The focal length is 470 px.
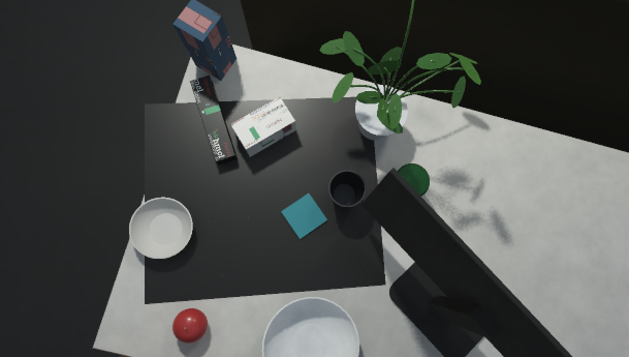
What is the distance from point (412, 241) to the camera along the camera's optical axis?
2.723 ft

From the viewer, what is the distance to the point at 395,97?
81.2cm

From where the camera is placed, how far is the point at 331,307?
989 mm

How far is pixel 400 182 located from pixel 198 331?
0.561m

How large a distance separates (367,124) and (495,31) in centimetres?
49.9

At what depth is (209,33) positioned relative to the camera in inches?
36.43

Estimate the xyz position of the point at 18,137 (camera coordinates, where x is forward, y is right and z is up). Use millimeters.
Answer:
(1810, -1061, 148)

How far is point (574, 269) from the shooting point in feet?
3.408

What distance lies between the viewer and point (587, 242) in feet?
3.446

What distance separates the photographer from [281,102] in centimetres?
102.8

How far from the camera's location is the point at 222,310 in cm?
101.8

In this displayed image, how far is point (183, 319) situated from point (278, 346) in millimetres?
199

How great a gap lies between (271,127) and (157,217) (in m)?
0.311

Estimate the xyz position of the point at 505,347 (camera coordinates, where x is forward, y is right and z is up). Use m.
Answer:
(0.839, 0.351, -0.310)
